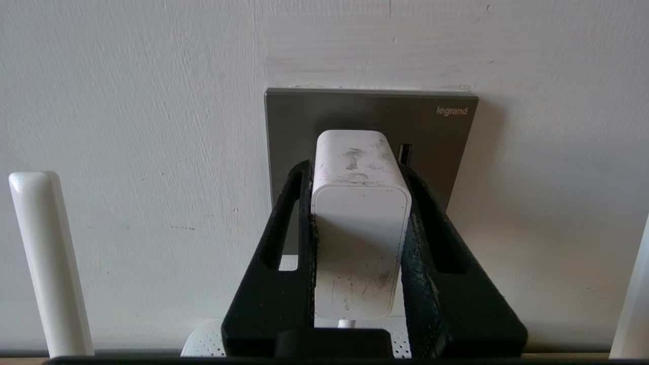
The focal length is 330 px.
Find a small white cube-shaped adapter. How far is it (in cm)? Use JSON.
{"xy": [361, 194], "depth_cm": 9.7}
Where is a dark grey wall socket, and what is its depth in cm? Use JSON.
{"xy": [422, 119], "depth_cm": 14.0}
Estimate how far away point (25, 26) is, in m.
0.127
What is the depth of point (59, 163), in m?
0.160
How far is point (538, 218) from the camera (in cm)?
18.3
